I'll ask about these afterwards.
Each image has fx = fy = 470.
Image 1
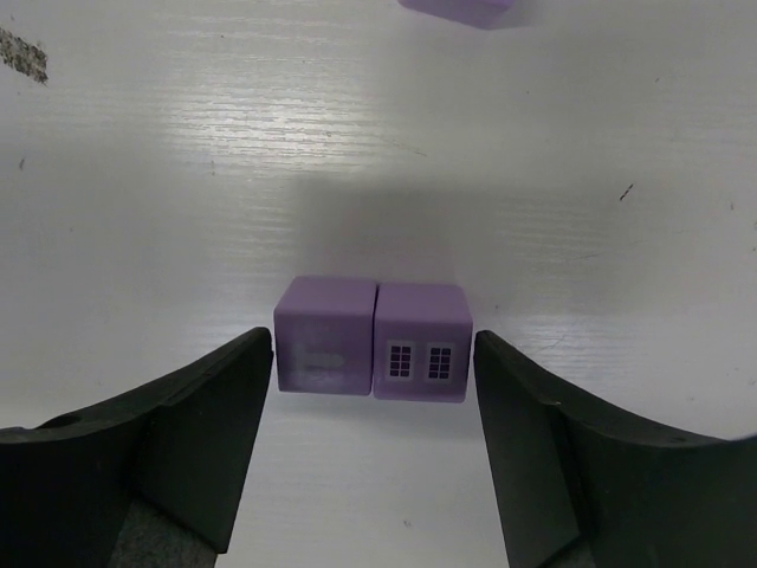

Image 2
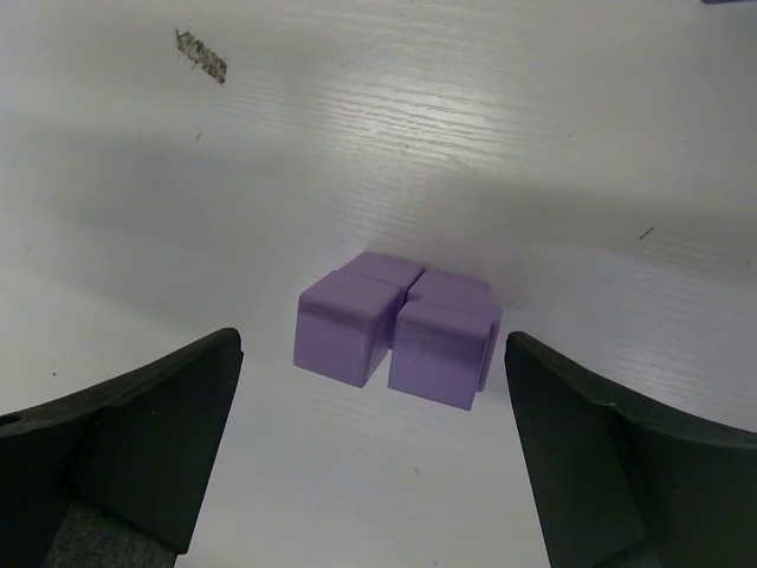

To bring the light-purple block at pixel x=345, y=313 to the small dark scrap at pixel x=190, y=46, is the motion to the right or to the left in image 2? left
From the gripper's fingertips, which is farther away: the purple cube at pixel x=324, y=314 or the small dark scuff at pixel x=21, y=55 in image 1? the small dark scuff
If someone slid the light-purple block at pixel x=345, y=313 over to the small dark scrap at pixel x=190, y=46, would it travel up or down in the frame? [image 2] up
